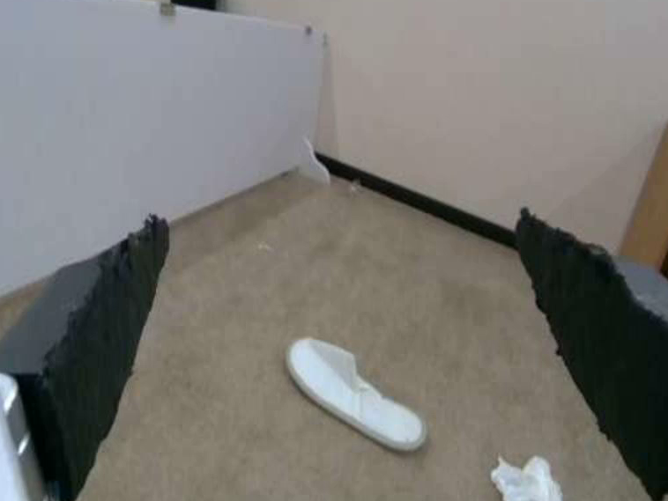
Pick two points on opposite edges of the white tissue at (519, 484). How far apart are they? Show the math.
True span ≈ 10.4 cm
Edges: (493, 484), (559, 484)
Span in pixels = 559 - 493 = 66 px
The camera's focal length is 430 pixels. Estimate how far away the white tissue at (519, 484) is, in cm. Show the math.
Distance = focal length · true span / span in pixels = 430 · 10.4 / 66 = 67.8 cm
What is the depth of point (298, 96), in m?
1.558
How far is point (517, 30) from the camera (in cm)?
139.2
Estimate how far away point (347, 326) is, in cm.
93.5
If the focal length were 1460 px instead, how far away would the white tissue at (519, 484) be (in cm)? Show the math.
Distance = focal length · true span / span in pixels = 1460 · 10.4 / 66 = 230.1 cm
